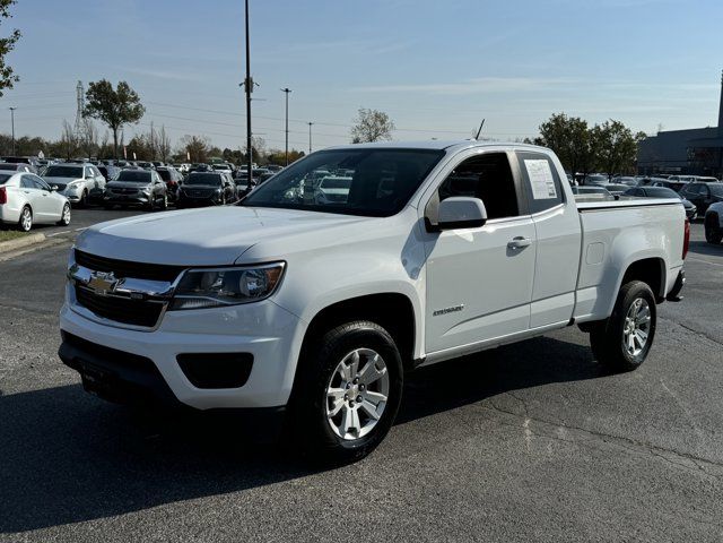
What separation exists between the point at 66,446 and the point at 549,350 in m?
4.53

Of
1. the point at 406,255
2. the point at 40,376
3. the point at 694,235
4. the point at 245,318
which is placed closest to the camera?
the point at 245,318

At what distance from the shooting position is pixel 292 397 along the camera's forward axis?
150 inches

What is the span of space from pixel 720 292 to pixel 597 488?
8.14 m

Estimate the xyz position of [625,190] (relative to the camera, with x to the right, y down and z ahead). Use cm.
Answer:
(1024, -314, 2756)

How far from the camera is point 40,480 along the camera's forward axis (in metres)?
3.78

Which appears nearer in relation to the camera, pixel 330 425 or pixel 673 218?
pixel 330 425

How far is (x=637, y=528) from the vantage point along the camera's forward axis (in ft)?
11.3

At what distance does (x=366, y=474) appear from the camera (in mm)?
3980

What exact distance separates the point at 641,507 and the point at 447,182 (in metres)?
2.35

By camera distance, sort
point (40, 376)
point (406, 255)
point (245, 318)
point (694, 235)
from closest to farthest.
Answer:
1. point (245, 318)
2. point (406, 255)
3. point (40, 376)
4. point (694, 235)

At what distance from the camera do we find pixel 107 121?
58.6 metres

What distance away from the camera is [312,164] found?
5430mm

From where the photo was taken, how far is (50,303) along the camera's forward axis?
8.42 meters

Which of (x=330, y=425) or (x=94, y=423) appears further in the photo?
(x=94, y=423)

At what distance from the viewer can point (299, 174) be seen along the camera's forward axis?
5.38 meters

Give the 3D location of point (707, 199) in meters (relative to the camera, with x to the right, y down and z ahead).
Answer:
(14.32, -2.97, 29.36)

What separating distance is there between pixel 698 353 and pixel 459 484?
4177 millimetres

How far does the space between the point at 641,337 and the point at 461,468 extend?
3.00 m

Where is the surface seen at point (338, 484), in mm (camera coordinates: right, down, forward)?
(-125, 1152, 3840)

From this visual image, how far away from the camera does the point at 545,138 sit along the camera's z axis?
48.2 m

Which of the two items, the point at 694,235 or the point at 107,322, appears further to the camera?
the point at 694,235

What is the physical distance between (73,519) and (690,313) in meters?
7.91
